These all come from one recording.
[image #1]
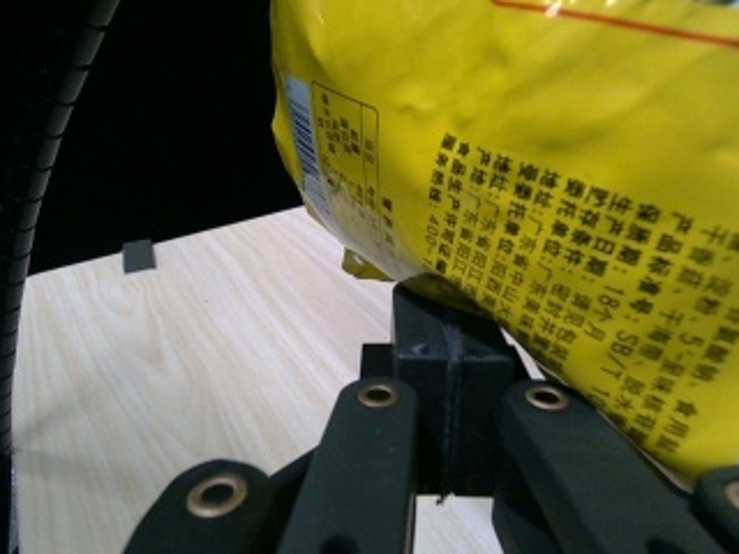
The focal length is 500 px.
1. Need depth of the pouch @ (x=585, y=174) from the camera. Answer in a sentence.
The pouch @ (x=585, y=174) has a depth from the camera of 61 mm.
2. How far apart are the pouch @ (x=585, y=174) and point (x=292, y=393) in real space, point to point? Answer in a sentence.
The segment joining the pouch @ (x=585, y=174) and point (x=292, y=393) has a length of 217 mm.
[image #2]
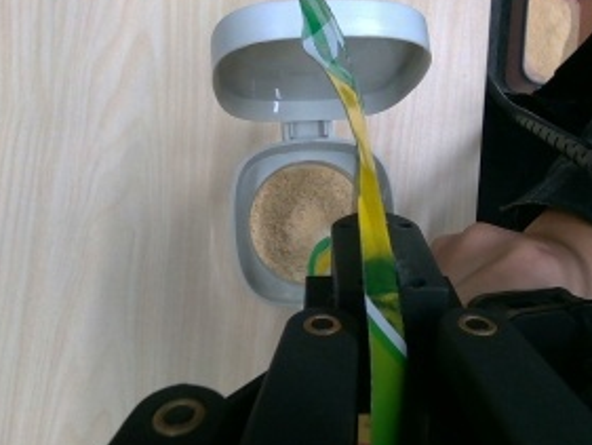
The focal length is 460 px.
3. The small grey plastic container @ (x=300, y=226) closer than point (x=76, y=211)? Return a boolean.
true
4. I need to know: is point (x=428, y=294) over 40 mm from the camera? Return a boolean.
true
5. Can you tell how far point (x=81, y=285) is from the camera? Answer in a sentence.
Relative to the camera, point (x=81, y=285) sits at a depth of 297 mm.
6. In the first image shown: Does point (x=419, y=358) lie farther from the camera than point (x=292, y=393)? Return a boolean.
false
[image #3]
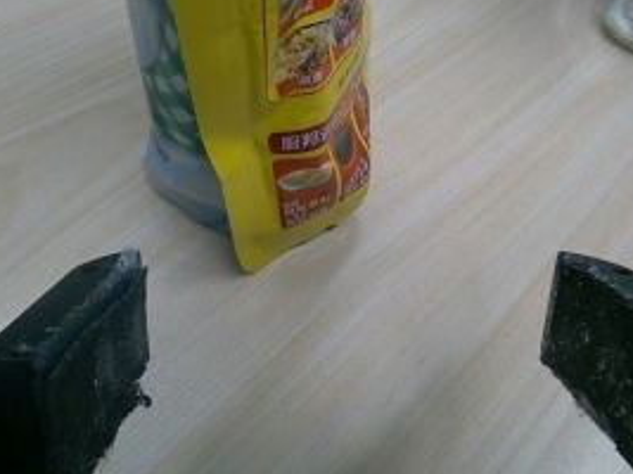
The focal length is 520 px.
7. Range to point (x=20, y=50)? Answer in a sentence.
Point (x=20, y=50) lies at roughly 205 mm from the camera.
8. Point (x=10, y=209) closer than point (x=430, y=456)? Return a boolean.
false
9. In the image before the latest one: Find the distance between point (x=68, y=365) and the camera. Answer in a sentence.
Along the camera's viewing axis, point (x=68, y=365) is 295 mm out.
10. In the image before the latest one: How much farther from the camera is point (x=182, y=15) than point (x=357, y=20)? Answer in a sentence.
The additional distance from the camera to point (x=182, y=15), beyond point (x=357, y=20), is 179 mm.
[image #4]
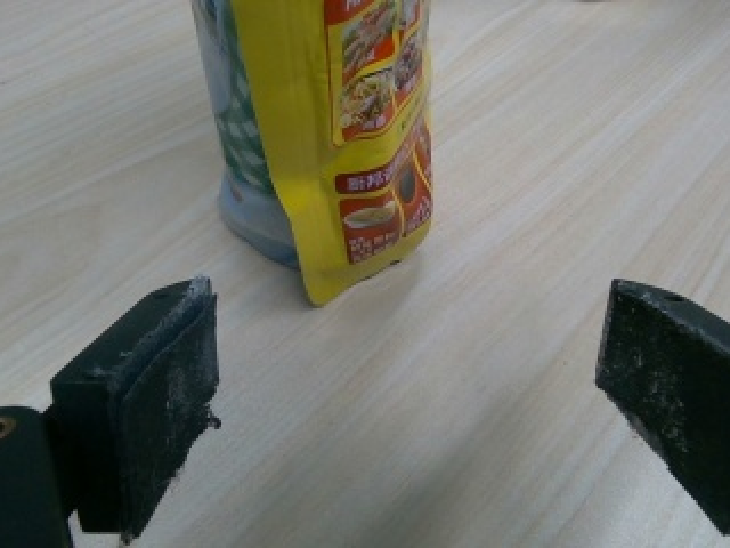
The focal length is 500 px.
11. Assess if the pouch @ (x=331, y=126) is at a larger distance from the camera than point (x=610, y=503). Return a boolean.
false
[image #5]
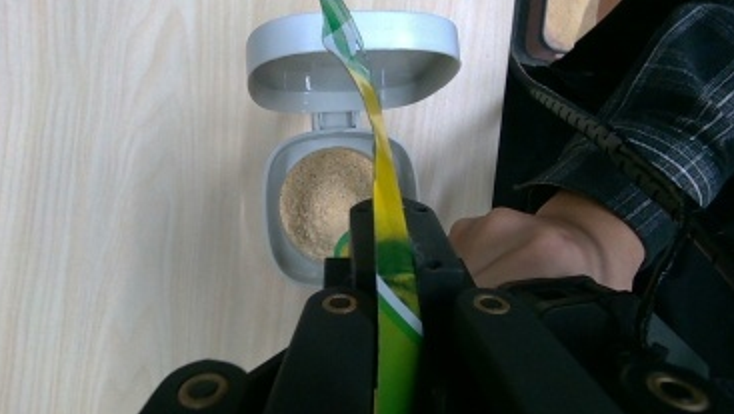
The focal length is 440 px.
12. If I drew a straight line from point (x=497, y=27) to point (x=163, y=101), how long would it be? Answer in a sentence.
The segment joining point (x=497, y=27) and point (x=163, y=101) has a length of 242 mm.
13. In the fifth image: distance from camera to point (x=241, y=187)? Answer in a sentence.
Relative to the camera, point (x=241, y=187) sits at a depth of 294 mm.
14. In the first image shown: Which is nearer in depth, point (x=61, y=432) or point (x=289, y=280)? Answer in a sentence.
In the comparison between point (x=61, y=432) and point (x=289, y=280), the closer to the camera is point (x=61, y=432).
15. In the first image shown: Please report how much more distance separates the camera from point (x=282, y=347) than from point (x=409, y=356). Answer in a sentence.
Subtracting the depth of point (x=409, y=356) from that of point (x=282, y=347) gives 210 mm.
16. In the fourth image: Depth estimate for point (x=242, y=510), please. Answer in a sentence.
From where the picture was taken, point (x=242, y=510) is about 124 mm away.
